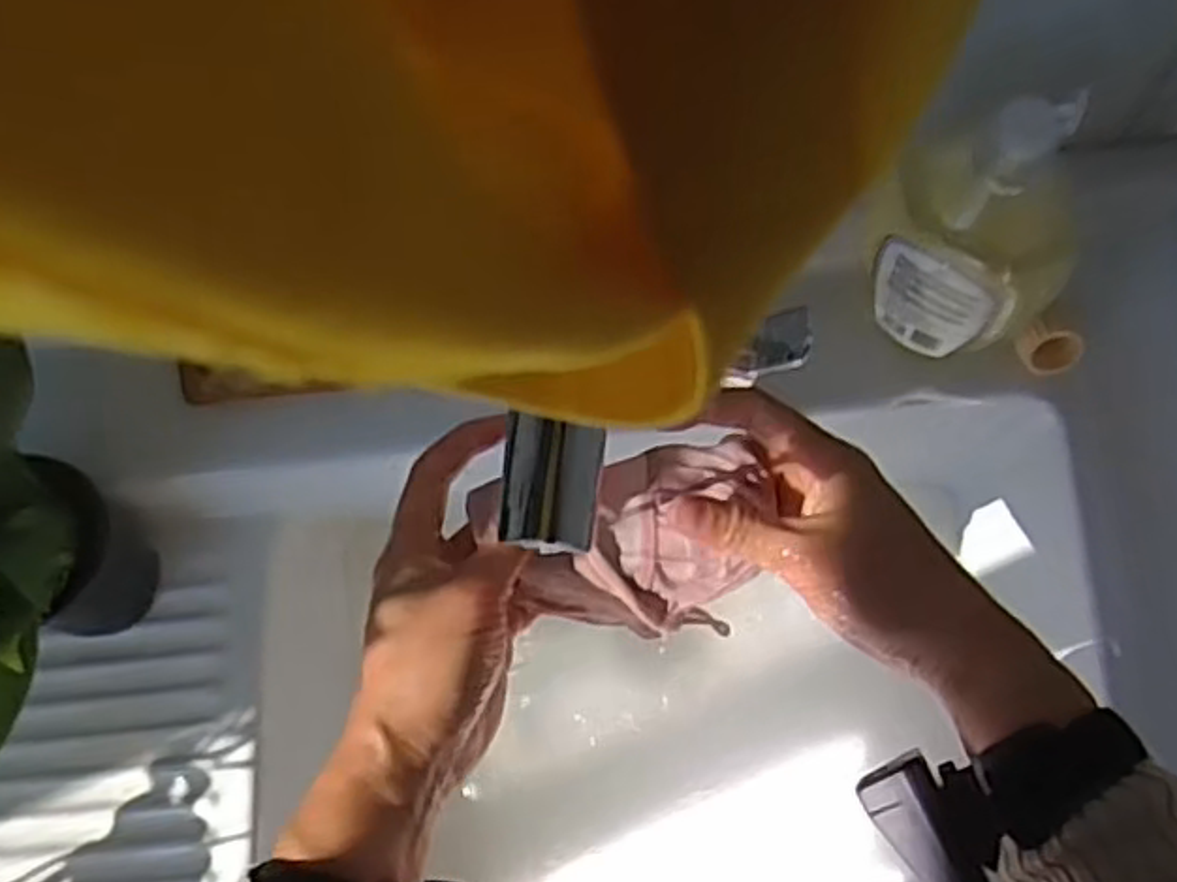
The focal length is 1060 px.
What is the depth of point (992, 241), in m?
0.413
